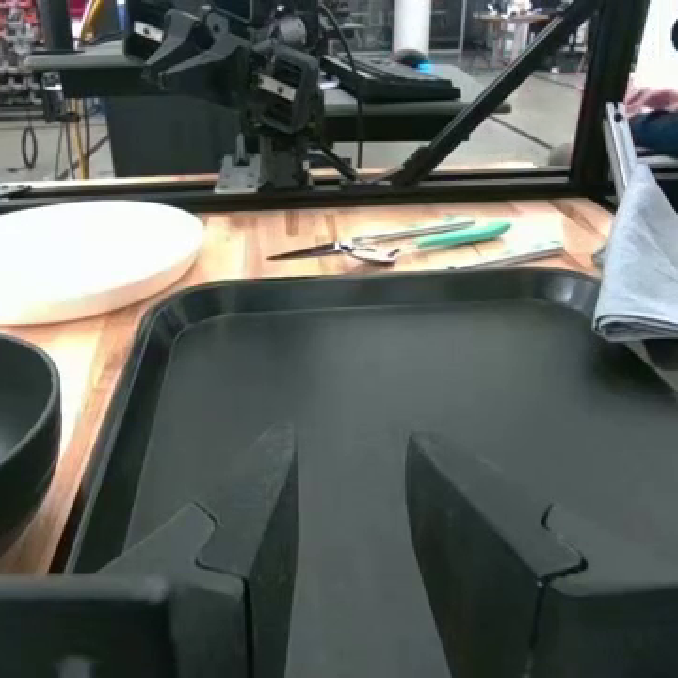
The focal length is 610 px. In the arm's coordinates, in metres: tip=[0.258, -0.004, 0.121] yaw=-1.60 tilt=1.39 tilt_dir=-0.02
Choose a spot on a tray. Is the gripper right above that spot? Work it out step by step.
Tray: at (441, 377)
Spot straight below the gripper: below the picture
Error right in the picture ≈ 0.061 m
Error up in the picture ≈ 0.183 m
Picture right, in the arm's axes = (cos(yaw), sin(yaw)) = (cos(-1.60), sin(-1.60)) = (-0.029, -1.000)
Picture up, in the arm's axes = (-sin(yaw), cos(yaw)) = (1.000, -0.029)
Move = error right · picture right + error up · picture up = 0.061 · (-0.029, -1.000) + 0.183 · (1.000, -0.029) = (0.181, -0.066) m
Target = tip + move = (0.258, -0.004) + (0.181, -0.066) = (0.439, -0.070) m
Distance to move = √(0.181² + (-0.066)²) = 0.193 m
Lined up (within 0.02 m)? 0.193 ≥ 0.02, so no
